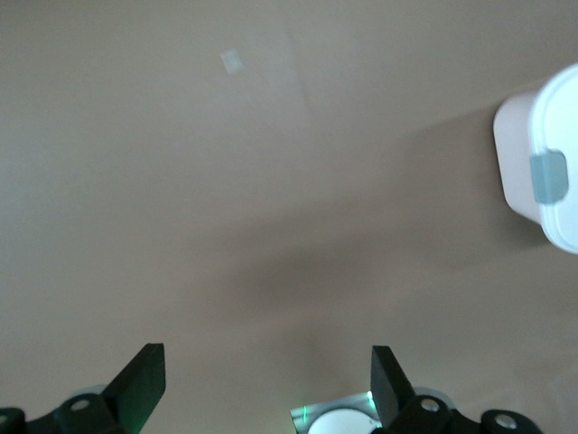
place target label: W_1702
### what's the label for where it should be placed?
W_1702

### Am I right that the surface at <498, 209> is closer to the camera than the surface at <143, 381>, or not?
nope

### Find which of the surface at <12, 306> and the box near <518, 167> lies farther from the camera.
The surface at <12, 306> is farther.

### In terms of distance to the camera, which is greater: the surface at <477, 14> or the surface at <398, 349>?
It would be the surface at <398, 349>.

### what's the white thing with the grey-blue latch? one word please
container

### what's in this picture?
a plain beige surface with a white lidded container at the right edge, a small pale square near the top, and two black gripper fingers at the bottom with a shiny, pale round thing by the right one.

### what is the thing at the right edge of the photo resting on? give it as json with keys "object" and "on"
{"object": "white container", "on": "beige surface"}

